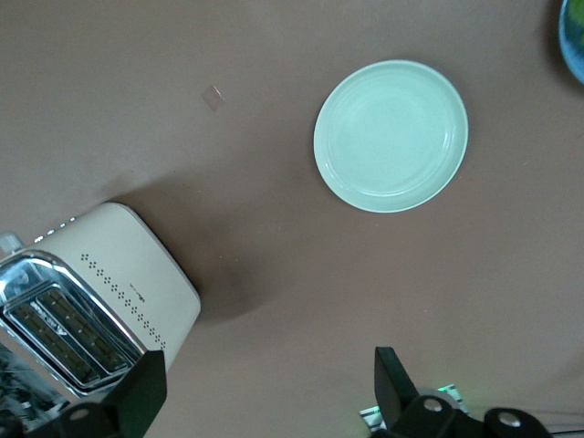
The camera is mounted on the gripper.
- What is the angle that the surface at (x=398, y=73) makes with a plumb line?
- About 67 deg.
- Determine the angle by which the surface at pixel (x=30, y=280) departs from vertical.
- About 88 deg.
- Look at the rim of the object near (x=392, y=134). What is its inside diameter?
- About 19 cm.
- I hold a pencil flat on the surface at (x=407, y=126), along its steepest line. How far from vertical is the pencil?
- About 88 deg.
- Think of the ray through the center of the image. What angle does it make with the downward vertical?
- About 25 deg.
